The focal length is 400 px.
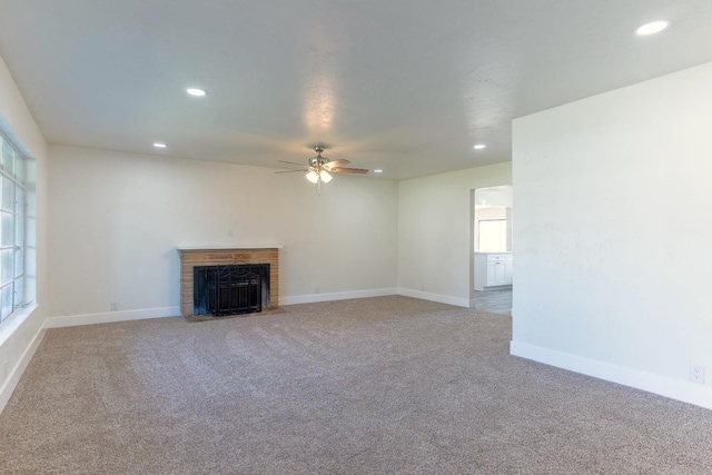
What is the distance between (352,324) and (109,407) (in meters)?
3.36

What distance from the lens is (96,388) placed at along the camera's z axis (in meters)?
3.33

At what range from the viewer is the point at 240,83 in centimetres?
331

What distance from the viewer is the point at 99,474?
2131 mm

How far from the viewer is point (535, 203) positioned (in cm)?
412

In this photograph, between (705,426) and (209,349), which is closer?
(705,426)

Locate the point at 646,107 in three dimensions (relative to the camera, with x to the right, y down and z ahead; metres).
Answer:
(2.40, -1.07, 3.32)

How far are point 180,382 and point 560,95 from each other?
419cm

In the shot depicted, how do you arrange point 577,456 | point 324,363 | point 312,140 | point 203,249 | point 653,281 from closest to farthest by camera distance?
point 577,456 → point 653,281 → point 324,363 → point 312,140 → point 203,249

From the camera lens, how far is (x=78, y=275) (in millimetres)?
5715

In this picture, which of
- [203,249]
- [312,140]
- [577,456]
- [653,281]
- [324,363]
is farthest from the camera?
[203,249]

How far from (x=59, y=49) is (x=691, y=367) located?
16.8 feet

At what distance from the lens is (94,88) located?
3.44m

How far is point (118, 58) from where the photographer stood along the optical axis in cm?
285

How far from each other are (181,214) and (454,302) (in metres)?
4.99

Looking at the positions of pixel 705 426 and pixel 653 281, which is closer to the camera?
pixel 705 426

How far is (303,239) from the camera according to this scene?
7605 millimetres

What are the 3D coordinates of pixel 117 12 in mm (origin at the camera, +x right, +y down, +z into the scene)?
(-1350, -1271, 2273)

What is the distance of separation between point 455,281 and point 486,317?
4.02 feet

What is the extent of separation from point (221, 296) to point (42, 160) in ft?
9.65

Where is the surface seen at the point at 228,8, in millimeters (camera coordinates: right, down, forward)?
(-703, -1265, 2219)

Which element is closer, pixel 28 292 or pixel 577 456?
pixel 577 456

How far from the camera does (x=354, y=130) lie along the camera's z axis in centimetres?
471
